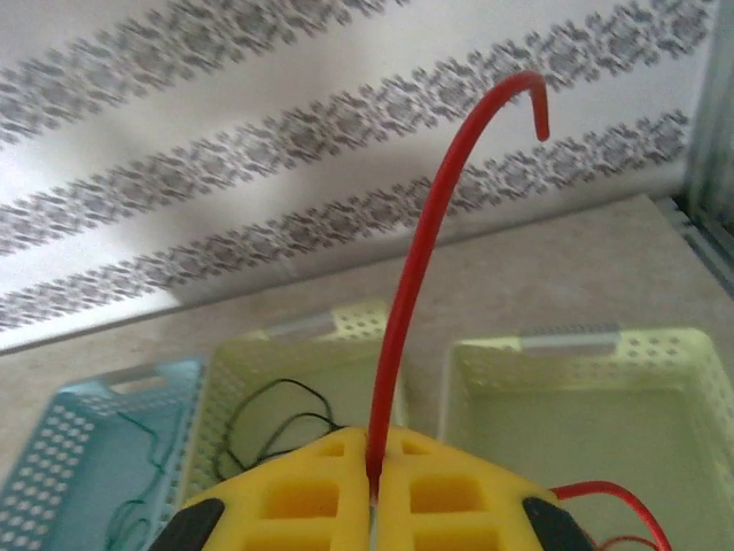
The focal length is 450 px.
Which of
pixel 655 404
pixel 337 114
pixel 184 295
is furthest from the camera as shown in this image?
pixel 184 295

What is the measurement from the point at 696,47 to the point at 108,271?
79.9 centimetres

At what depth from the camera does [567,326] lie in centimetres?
48.5

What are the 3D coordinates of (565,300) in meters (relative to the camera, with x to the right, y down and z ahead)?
(0.225, 0.022, 0.508)

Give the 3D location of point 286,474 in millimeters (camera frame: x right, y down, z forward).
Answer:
(-13, 31, 71)

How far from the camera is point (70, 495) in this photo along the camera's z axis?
52.0cm

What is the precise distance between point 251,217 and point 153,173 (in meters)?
0.132

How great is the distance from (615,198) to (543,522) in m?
0.635

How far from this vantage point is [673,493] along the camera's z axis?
0.351 metres

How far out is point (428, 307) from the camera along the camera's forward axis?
0.562 meters

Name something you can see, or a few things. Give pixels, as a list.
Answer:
- thin red cable [423,258]

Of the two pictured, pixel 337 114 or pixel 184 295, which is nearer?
pixel 337 114

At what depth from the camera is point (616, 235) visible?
548mm

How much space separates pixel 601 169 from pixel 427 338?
310 mm

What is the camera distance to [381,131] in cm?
53.1

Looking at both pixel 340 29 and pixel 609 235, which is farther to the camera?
pixel 609 235

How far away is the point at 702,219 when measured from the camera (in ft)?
1.796

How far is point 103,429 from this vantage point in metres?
0.572
